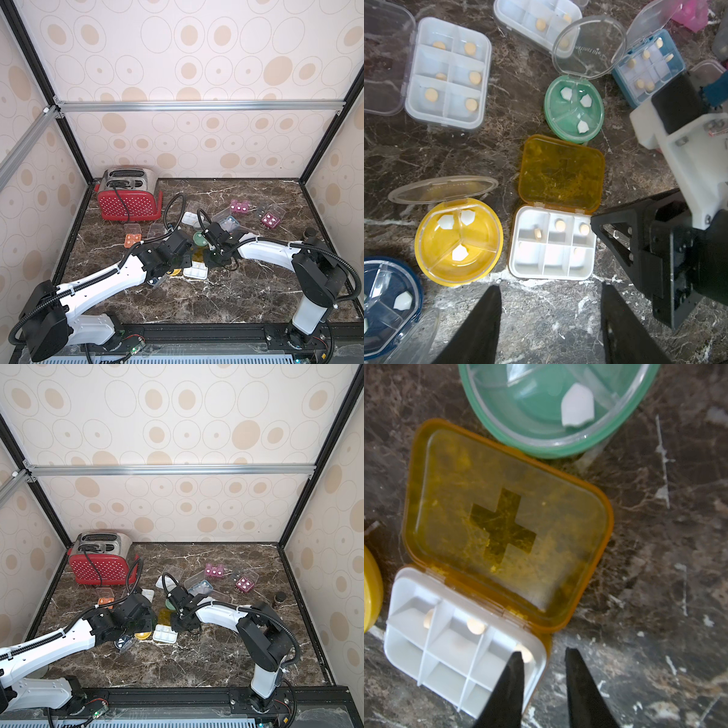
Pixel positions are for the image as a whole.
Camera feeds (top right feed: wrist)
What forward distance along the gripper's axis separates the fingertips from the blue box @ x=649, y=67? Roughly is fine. 0.26 meters
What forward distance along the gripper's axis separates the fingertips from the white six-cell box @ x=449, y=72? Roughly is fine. 0.16 meters
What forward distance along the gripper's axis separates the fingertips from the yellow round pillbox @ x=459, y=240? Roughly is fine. 0.09 meters
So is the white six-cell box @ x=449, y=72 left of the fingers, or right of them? left
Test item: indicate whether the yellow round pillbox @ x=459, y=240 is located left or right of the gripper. left
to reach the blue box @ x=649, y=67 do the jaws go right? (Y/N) Y
